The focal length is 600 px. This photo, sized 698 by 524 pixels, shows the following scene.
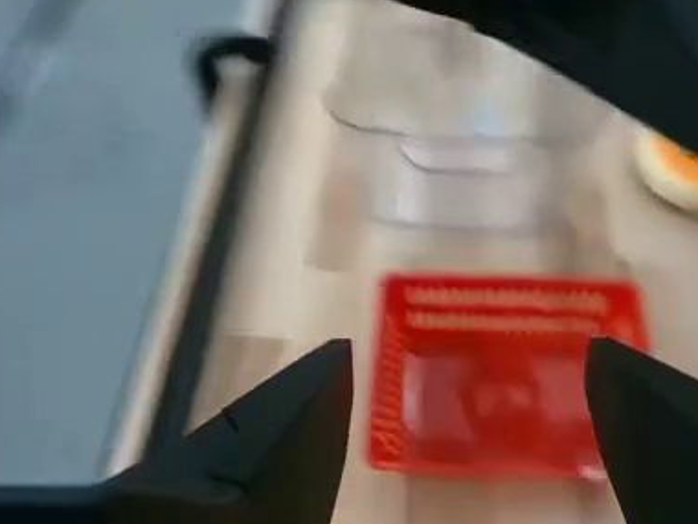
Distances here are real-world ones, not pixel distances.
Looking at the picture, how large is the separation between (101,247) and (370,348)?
1.263 metres

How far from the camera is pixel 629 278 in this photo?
39.2 centimetres

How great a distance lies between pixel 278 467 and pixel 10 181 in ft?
5.913

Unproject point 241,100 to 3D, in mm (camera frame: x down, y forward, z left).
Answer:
(-132, 498, 86)

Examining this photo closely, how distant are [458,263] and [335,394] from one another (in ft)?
1.092

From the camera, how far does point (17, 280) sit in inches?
57.76

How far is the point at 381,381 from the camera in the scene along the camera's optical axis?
32.9cm

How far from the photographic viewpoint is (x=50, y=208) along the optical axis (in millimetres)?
1573

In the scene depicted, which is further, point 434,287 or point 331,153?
point 331,153

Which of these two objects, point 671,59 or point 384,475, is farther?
point 384,475

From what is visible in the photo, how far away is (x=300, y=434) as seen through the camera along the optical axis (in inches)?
2.89

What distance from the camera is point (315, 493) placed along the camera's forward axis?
0.265ft

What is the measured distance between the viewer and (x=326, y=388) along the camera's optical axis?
0.084 metres

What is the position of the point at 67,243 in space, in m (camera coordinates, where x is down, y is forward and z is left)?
(-0.044, 1.508, 0.668)

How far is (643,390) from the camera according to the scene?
0.079m

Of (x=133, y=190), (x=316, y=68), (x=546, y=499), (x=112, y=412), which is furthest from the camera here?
(x=133, y=190)

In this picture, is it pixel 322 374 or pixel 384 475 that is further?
pixel 384 475

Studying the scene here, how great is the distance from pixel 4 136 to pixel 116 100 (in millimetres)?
304

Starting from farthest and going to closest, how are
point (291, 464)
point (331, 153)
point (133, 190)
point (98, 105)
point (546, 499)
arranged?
point (98, 105) → point (133, 190) → point (331, 153) → point (546, 499) → point (291, 464)

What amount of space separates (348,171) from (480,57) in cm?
17.4

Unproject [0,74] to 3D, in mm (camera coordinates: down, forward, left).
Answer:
(-551, 1860, 1013)

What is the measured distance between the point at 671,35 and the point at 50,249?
1598mm

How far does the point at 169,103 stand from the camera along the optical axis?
1.734 meters
